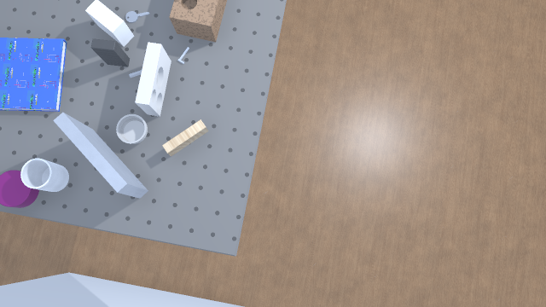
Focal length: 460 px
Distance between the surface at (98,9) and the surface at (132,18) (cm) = 7.4
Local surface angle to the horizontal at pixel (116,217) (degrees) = 0
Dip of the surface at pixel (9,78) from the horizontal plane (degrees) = 0
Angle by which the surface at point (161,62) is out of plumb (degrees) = 1
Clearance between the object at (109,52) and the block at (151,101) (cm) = 5.4
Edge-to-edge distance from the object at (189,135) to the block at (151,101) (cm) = 5.8
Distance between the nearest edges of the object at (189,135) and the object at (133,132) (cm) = 4.0
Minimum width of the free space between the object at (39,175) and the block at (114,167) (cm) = 6.1
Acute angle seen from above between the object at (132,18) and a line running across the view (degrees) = 31
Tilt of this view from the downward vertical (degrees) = 10
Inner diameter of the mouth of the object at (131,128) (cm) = 4.8
